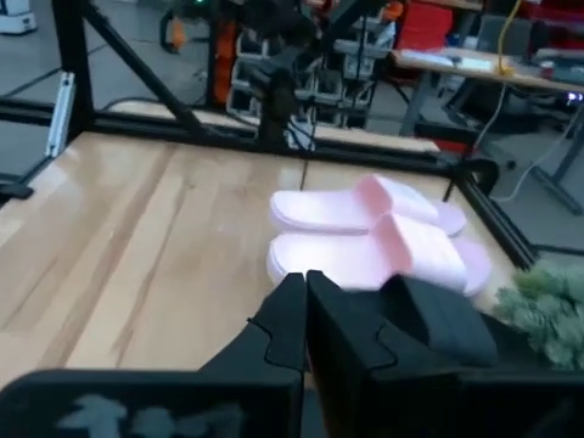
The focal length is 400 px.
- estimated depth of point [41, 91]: 2.871 meters
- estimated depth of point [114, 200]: 0.550 meters
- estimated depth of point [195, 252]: 0.490 meters
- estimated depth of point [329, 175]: 0.716 meters
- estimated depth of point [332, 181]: 0.700 meters
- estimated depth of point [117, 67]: 3.450 meters
